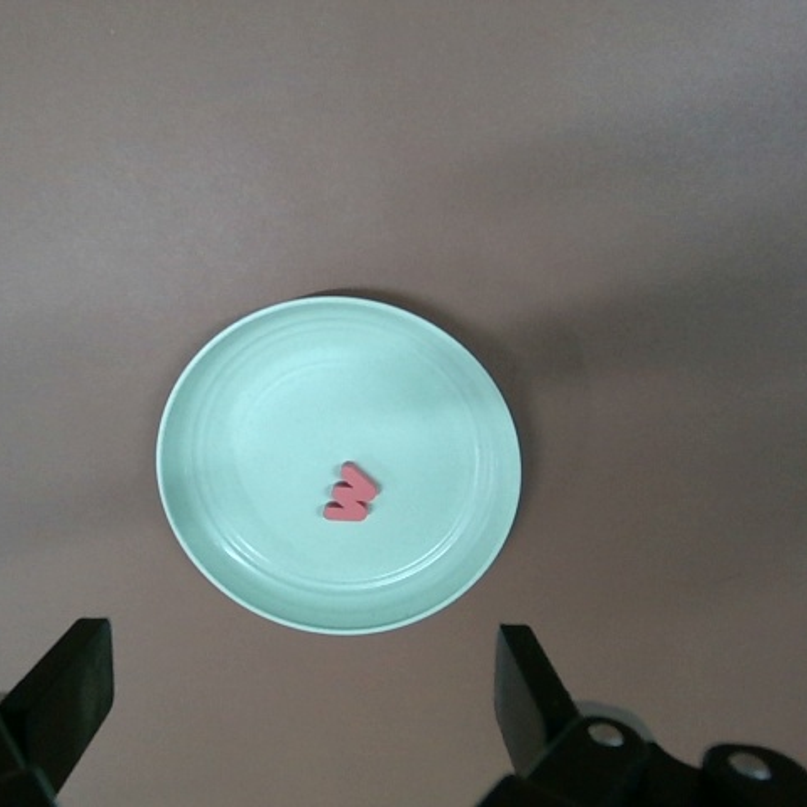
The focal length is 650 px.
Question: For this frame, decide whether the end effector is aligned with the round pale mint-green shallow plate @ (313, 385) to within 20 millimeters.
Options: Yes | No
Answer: No

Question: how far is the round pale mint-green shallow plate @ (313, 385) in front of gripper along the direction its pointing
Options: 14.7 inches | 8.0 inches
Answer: 8.0 inches

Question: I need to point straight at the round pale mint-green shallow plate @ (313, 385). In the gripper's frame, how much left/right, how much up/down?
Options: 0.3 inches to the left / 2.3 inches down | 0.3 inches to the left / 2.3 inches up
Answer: 0.3 inches to the left / 2.3 inches up

